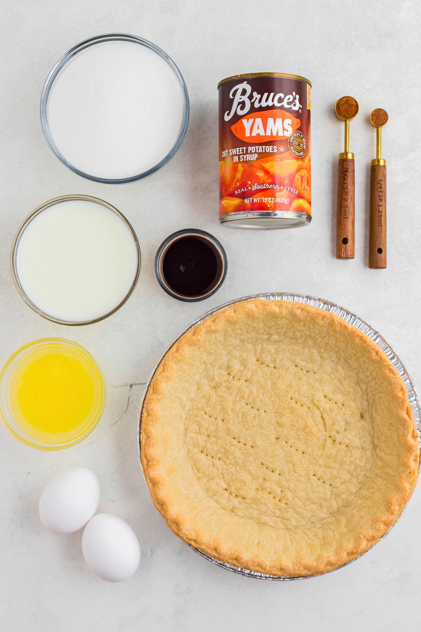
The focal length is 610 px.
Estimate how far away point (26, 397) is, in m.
0.52
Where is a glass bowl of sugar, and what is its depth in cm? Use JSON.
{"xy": [115, 108], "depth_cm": 49.8}
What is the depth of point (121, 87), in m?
0.50
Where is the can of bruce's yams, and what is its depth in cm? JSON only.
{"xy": [264, 151], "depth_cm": 46.3}
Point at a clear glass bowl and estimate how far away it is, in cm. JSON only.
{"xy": [60, 68], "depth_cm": 50.9}
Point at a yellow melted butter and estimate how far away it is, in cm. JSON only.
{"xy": [55, 393], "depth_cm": 51.4}
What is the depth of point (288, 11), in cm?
53.5
